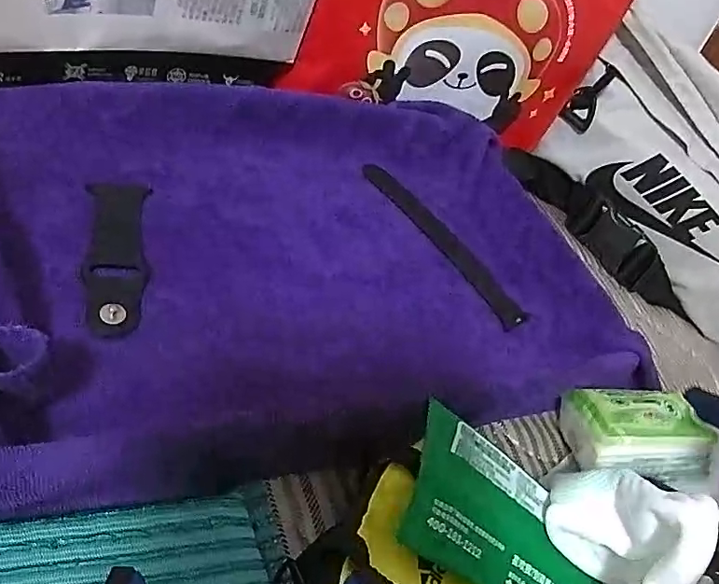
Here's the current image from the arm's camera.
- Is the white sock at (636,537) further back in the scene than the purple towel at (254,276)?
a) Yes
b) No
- b
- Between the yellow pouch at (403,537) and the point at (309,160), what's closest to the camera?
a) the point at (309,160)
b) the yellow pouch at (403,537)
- b
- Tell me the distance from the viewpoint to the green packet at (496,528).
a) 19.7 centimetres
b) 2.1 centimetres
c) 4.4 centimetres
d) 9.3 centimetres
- a
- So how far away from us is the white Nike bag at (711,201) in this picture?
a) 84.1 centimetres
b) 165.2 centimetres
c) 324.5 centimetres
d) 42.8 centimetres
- d
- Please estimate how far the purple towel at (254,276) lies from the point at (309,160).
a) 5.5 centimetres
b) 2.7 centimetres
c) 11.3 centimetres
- c
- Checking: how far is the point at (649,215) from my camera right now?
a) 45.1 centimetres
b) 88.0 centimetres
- a
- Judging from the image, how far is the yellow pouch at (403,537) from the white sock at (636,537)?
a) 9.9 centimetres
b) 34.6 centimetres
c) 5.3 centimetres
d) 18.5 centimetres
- a
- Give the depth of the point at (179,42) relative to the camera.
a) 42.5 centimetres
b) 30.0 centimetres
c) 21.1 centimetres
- b
